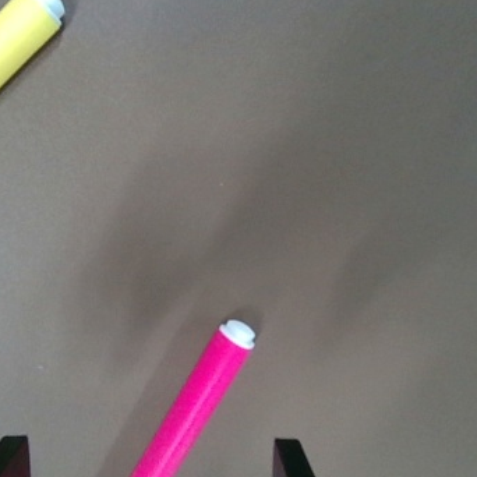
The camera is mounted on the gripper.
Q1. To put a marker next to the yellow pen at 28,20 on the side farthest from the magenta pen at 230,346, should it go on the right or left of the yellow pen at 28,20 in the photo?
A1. left

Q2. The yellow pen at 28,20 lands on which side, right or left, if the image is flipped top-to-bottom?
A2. left

